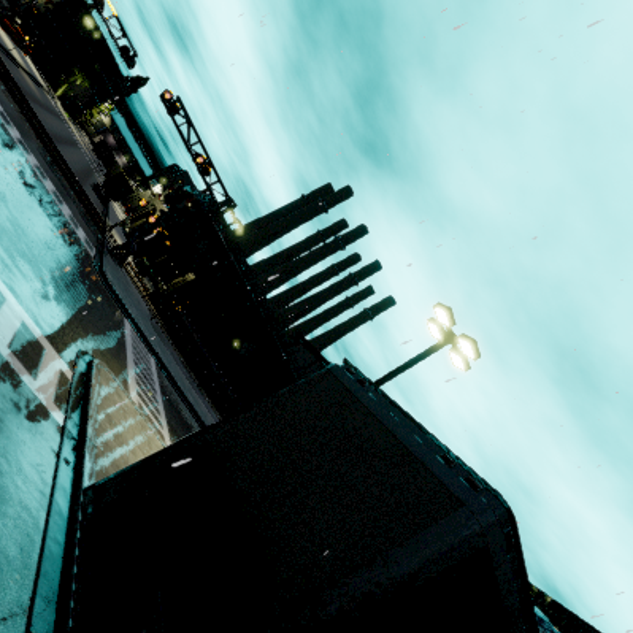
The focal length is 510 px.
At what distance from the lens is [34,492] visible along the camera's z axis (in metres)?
7.68

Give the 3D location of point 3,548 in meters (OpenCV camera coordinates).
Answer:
(-3.91, 2.92, 6.23)

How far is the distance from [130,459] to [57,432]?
282 centimetres

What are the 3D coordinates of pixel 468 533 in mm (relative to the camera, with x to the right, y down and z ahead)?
(940, 1351, 3082)

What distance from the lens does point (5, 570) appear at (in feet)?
19.7

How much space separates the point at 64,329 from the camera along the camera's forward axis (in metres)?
14.3

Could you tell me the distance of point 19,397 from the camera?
910 centimetres

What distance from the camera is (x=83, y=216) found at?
108 ft

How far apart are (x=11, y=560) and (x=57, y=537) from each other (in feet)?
4.02

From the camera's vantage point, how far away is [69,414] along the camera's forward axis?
35.0ft

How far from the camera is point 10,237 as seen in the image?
14.4 meters

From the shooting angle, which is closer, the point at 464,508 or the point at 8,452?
the point at 464,508

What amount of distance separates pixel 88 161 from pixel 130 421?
73.4m

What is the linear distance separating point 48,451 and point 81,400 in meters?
3.16

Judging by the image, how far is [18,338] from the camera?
34.9 feet

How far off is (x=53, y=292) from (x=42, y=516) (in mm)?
9508

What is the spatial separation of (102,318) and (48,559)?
48.0 feet

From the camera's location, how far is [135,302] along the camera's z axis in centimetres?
3135

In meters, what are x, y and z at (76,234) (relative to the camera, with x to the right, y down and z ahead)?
(-12.35, -4.17, 26.35)

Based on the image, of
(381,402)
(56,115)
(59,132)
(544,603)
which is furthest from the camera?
(56,115)

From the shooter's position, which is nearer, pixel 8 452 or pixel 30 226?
pixel 8 452

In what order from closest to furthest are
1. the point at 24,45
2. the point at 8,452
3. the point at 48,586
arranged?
1. the point at 48,586
2. the point at 8,452
3. the point at 24,45
